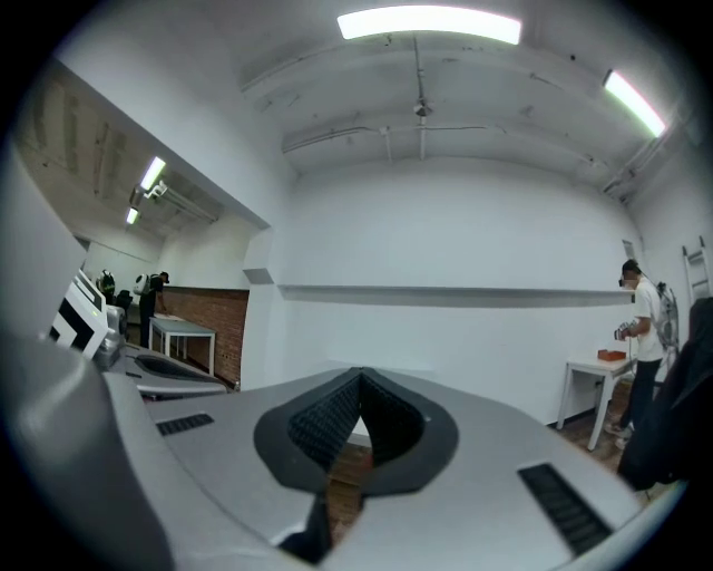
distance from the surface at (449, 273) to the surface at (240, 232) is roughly 2.99 m
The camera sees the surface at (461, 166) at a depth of 1.59 m.
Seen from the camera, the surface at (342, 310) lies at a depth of 1.72 m.
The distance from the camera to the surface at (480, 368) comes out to 1.28 m.
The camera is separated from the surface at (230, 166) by 1.16 m.
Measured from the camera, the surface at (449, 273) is 1.39 m away.
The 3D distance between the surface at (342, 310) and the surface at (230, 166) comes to 1.84 m.
